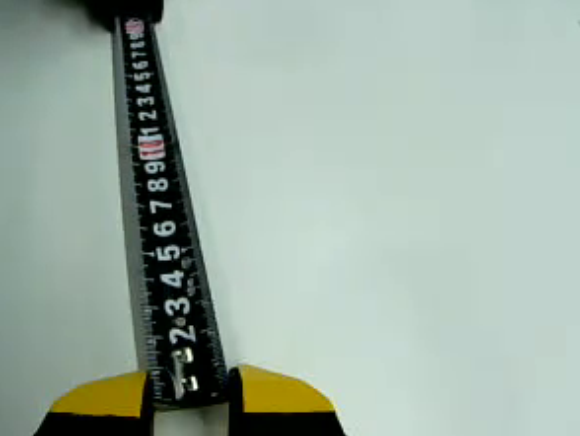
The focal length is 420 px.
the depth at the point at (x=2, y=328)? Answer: Its depth is about 12.4 centimetres.
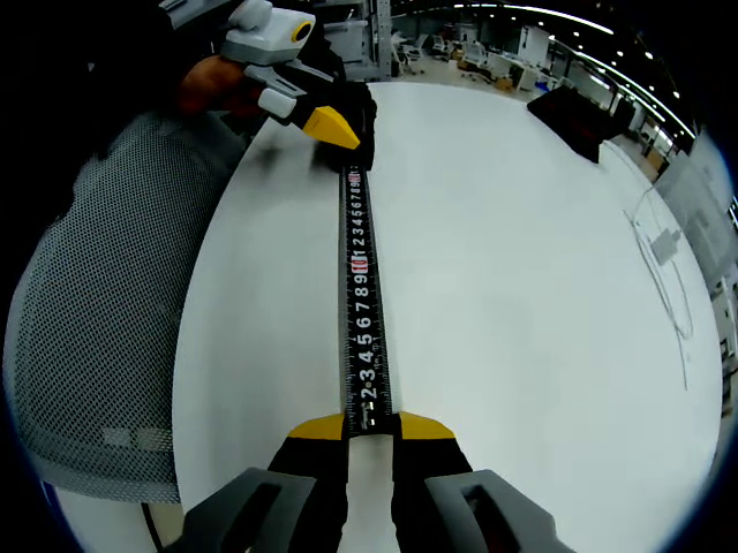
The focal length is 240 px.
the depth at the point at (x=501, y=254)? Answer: Its depth is about 17.2 centimetres.
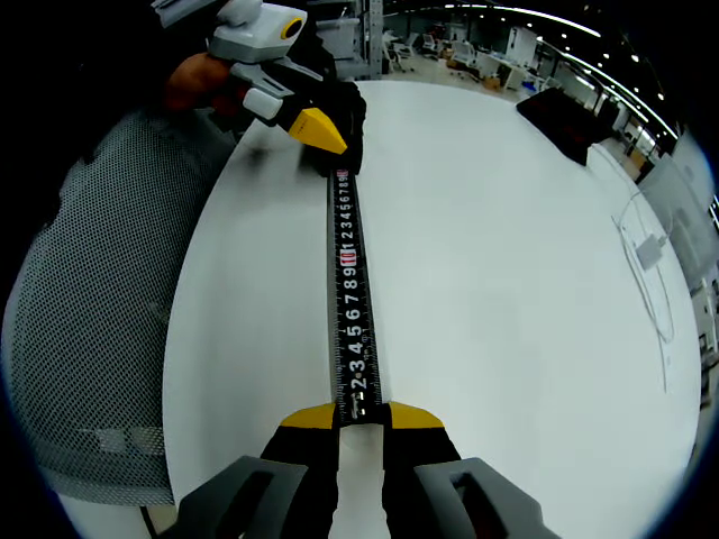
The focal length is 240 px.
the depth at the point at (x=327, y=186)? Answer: Its depth is about 19.8 centimetres.
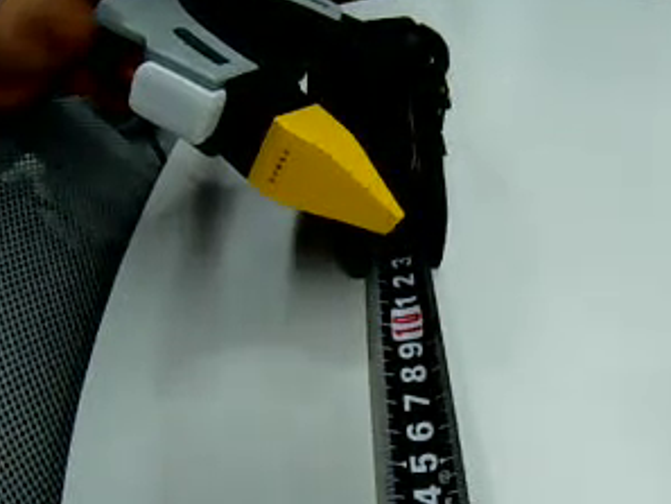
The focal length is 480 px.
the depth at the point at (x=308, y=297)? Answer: Its depth is about 19.3 centimetres.
